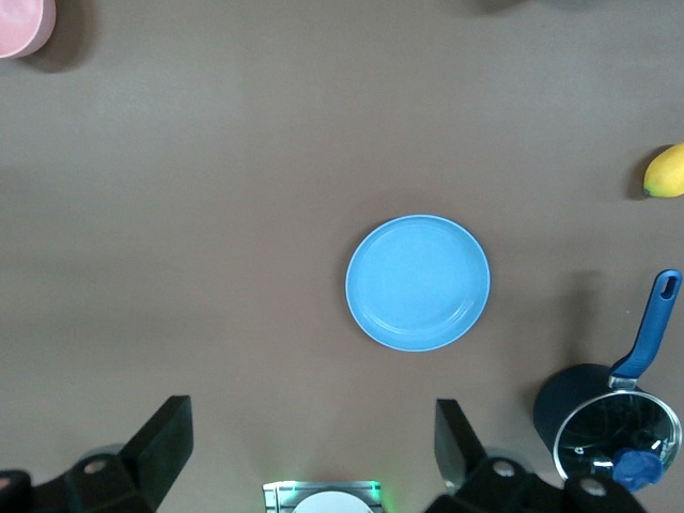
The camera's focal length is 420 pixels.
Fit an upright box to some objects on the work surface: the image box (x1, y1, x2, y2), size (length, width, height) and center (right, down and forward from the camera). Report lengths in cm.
1. blue plate: [346, 215, 491, 352], [19.6, 19.2, 1.6], [10.7, 4.0, 58.5] cm

